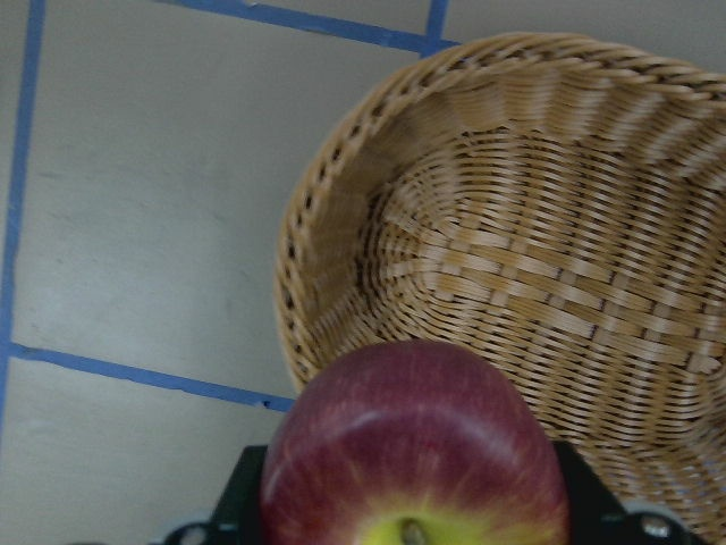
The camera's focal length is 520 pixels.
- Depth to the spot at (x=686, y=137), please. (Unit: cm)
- It's roughly 27.6 cm from the lens.
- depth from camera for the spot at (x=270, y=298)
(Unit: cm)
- I'd estimate 33.3 cm.
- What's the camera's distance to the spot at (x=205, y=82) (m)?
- 0.314 m, roughly.
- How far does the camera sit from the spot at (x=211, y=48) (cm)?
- It's roughly 31.1 cm from the lens.
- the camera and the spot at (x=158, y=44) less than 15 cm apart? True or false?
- False.
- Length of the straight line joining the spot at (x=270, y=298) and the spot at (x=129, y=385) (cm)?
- That's roughly 11.3 cm.
